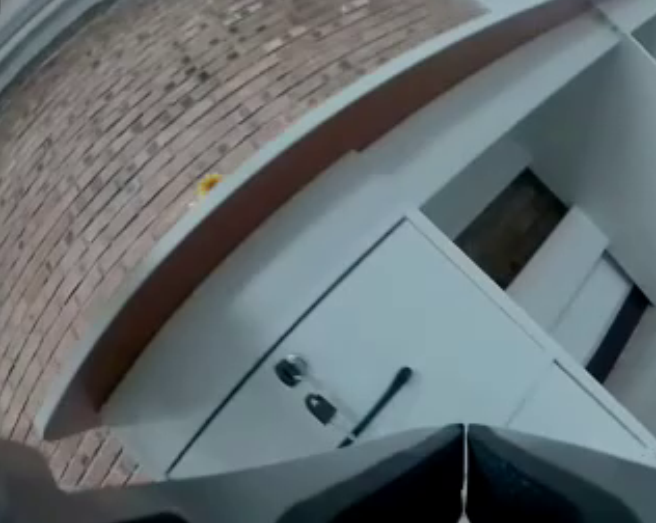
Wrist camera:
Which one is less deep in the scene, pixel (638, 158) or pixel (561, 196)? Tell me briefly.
Pixel (638, 158), it seems.
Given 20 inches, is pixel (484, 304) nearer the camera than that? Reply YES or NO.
YES
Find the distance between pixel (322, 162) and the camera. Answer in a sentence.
Its depth is about 10.7 inches.
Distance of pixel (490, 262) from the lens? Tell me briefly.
30.6 inches, roughly.
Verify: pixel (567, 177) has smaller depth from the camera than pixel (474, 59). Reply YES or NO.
NO
